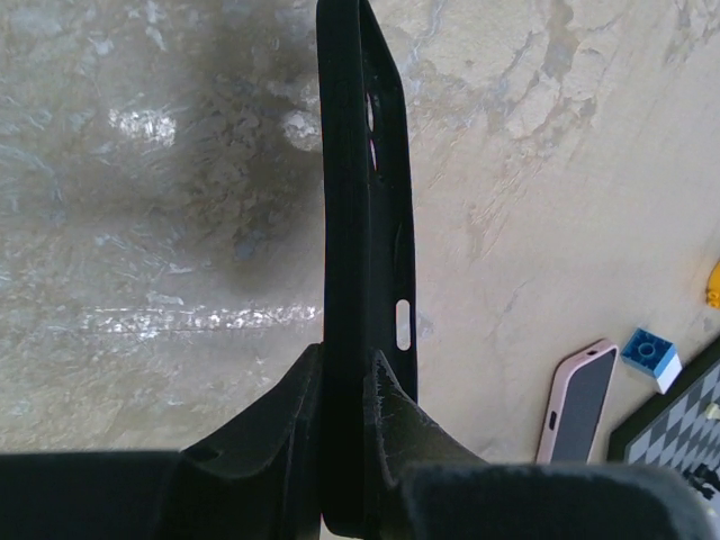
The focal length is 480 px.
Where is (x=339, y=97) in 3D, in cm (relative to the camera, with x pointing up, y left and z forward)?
(4.4, 0.5, 12.3)

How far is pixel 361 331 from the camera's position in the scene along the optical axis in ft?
0.377

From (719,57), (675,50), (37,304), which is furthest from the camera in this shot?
(719,57)

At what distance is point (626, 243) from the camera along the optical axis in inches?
14.63

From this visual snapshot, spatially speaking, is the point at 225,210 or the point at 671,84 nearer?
the point at 225,210

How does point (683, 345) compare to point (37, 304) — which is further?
point (683, 345)

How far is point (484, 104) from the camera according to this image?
0.242 meters

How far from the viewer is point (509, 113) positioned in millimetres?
254

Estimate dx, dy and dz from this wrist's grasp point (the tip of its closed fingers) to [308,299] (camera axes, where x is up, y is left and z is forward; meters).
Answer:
(0.012, 0.020, 0.079)

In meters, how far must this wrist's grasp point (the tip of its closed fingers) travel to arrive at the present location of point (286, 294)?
0.078

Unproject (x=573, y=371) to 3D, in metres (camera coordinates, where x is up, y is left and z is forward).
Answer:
(-0.080, -0.167, 0.373)

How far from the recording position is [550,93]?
266mm

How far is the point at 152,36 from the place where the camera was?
0.516ft

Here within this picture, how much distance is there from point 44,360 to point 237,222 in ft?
0.279

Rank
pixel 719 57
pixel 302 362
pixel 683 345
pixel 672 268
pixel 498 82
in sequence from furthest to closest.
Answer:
pixel 683 345
pixel 672 268
pixel 719 57
pixel 498 82
pixel 302 362

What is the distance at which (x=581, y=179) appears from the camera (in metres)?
0.309

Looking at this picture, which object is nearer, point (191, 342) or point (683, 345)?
point (191, 342)

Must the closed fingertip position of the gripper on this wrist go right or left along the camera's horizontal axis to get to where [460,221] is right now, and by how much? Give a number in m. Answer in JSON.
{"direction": "right", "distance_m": 0.059}

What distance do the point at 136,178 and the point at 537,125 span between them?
0.685 ft

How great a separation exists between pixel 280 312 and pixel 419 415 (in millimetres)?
139

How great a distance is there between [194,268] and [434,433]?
138mm

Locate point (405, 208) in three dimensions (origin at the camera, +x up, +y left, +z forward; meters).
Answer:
(0.024, -0.018, 0.191)

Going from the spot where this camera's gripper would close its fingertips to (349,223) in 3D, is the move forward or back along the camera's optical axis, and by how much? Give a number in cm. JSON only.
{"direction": "back", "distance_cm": 3.0}

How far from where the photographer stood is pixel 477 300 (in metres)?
0.296

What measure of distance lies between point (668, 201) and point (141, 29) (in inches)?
15.63

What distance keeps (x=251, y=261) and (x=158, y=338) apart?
4.8 centimetres

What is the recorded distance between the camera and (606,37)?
0.274 m
